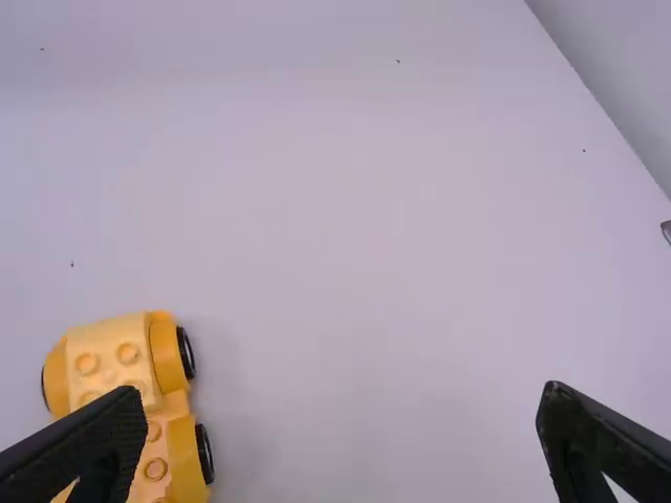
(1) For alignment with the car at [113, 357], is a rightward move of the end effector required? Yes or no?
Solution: No.
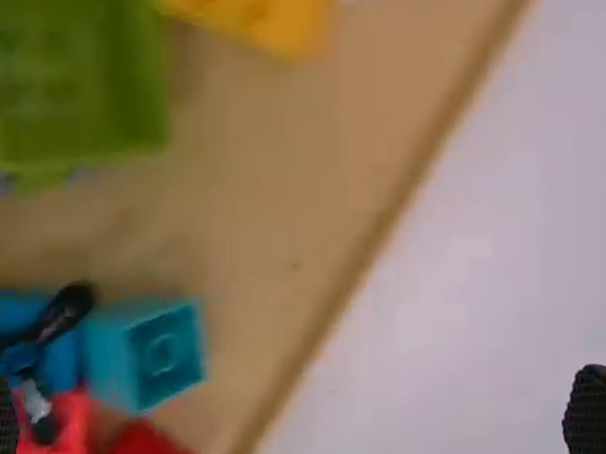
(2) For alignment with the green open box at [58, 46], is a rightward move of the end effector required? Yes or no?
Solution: No.
